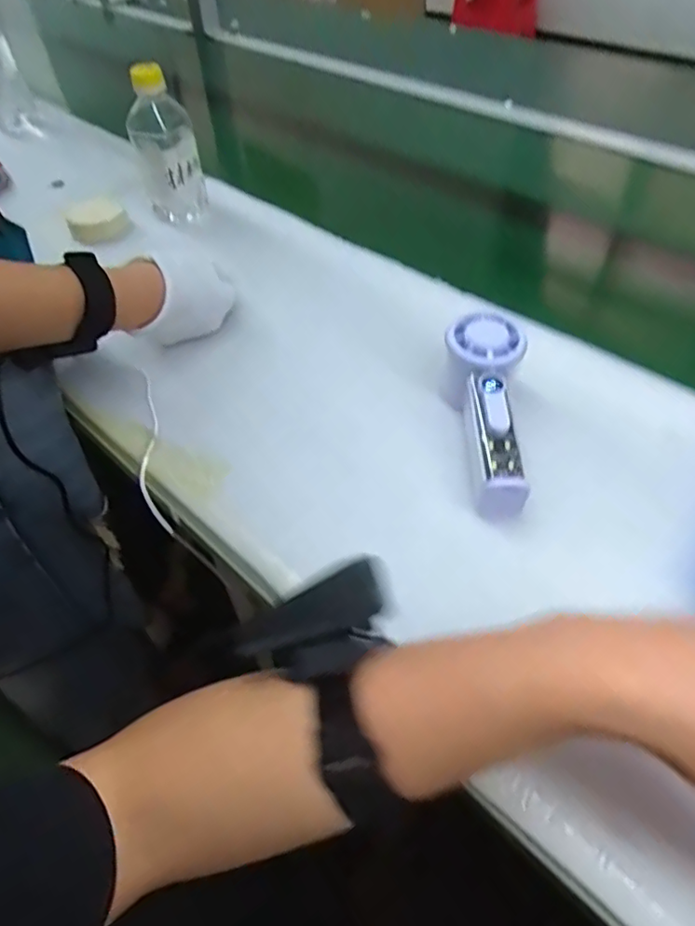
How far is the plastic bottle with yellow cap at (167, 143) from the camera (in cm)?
62.0
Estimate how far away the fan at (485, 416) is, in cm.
41.0
